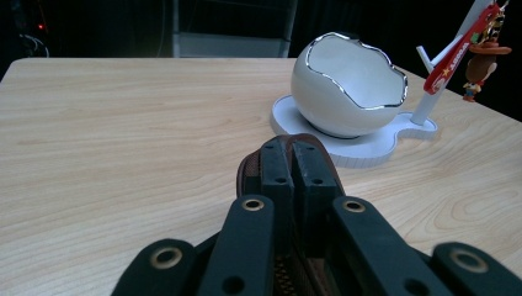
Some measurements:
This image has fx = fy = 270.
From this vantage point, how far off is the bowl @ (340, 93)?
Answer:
Around 269 millimeters.
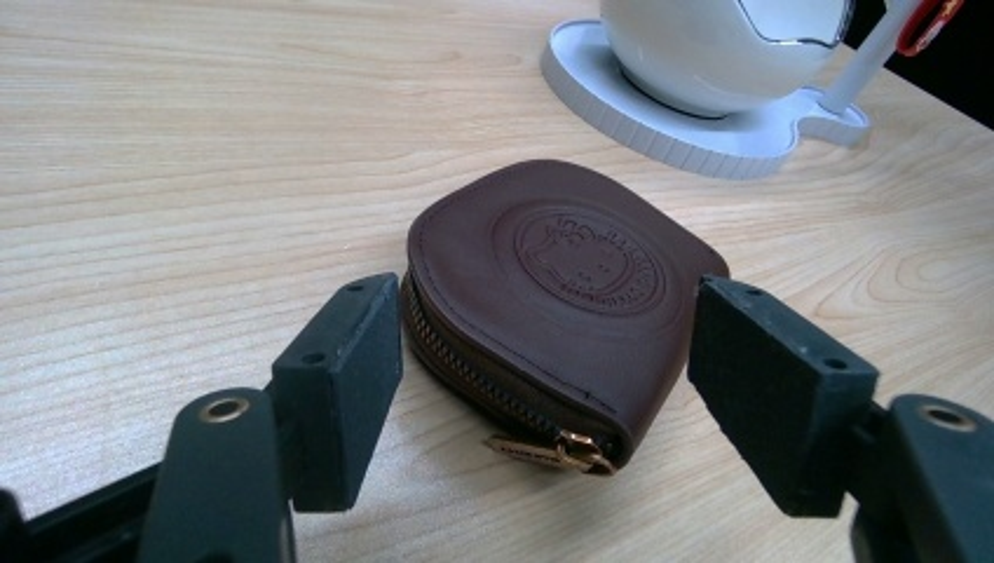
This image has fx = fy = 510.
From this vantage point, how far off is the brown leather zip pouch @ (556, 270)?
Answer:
Around 149 millimeters.
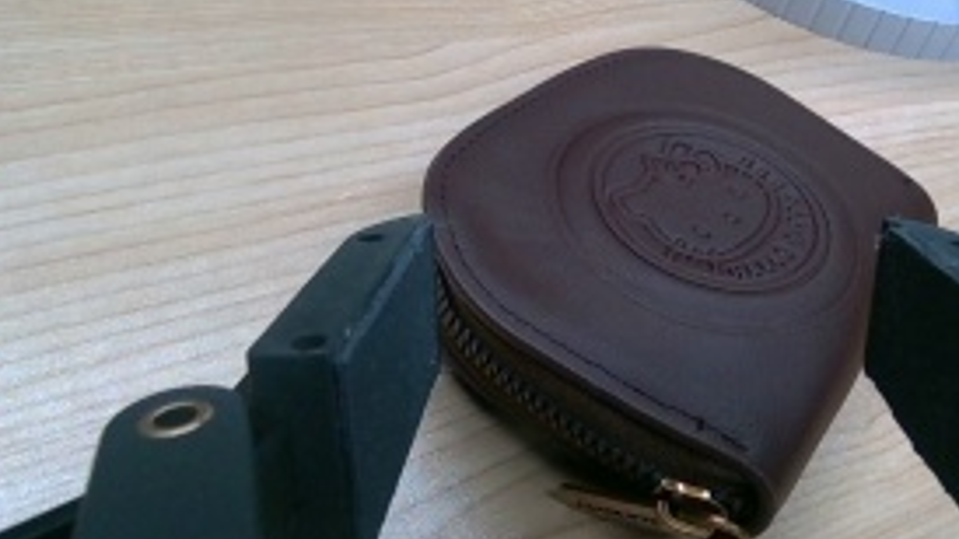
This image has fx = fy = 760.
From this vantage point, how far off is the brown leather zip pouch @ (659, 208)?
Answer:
Around 147 millimeters.
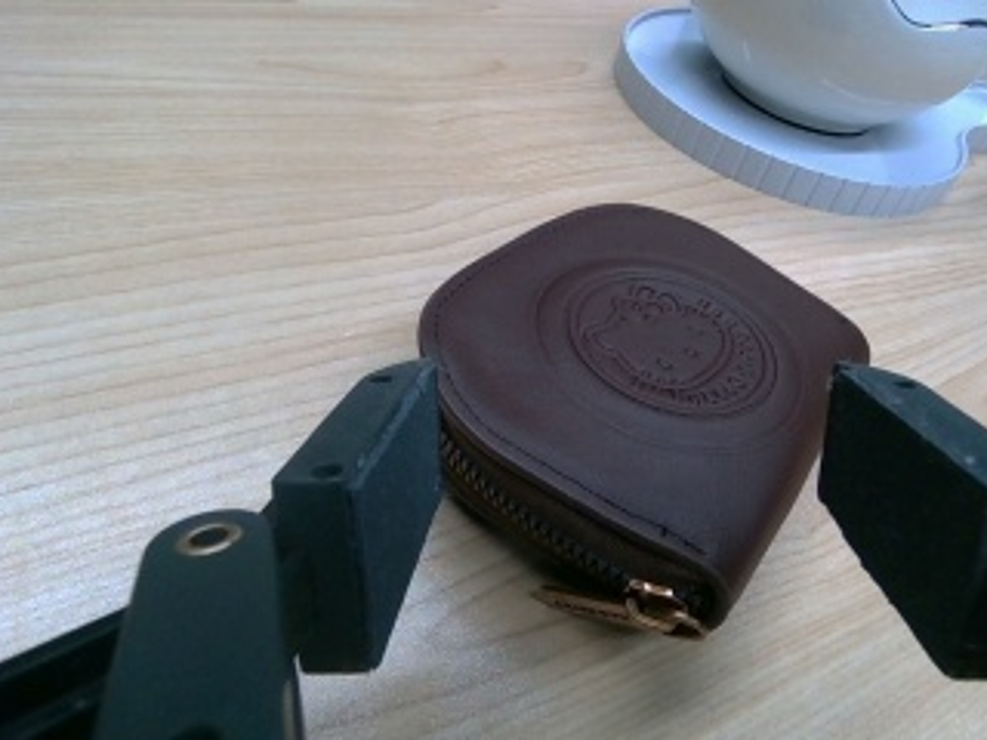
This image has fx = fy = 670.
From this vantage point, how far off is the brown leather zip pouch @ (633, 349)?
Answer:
Around 146 millimeters.
